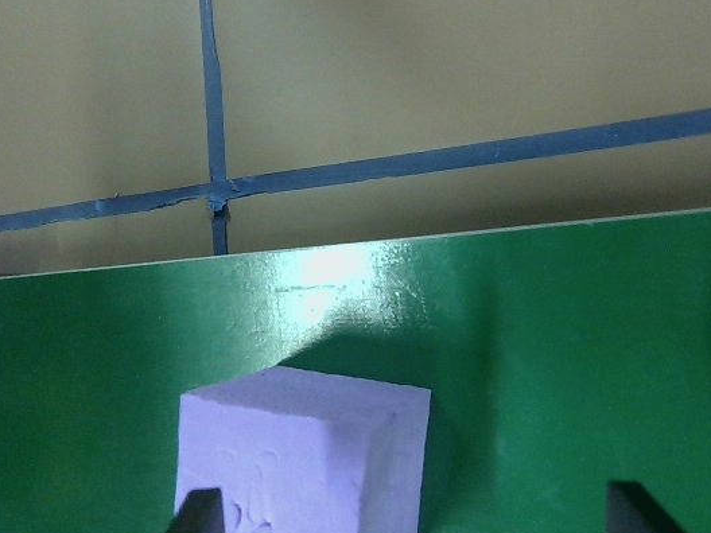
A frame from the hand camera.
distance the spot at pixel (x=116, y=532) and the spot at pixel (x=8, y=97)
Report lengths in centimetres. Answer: 27.1 cm.
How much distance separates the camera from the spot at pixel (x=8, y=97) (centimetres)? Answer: 38.5 cm.
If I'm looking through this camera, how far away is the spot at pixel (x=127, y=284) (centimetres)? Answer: 26.4 cm.
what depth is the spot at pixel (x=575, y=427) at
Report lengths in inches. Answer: 7.9 in.
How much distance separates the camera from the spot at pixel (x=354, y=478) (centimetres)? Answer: 17.8 cm.
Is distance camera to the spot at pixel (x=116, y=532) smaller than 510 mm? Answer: Yes.
